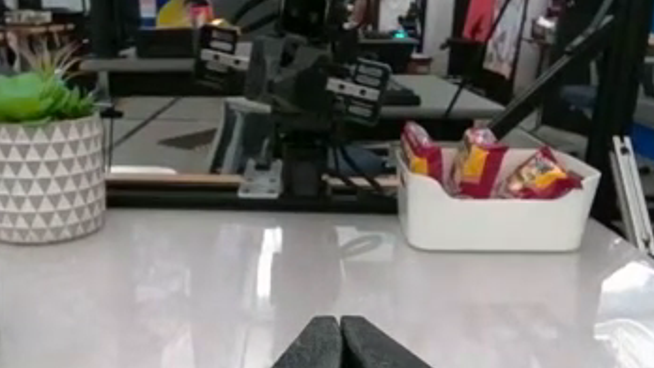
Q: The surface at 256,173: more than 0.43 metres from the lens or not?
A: Yep
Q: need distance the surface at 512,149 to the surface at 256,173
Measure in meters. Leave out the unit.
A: 0.336
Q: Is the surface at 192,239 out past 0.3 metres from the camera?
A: Yep
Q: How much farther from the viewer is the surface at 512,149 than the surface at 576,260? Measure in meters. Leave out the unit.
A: 0.119
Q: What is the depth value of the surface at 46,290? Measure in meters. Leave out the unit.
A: 0.519
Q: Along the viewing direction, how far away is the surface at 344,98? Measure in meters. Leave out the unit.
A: 0.582
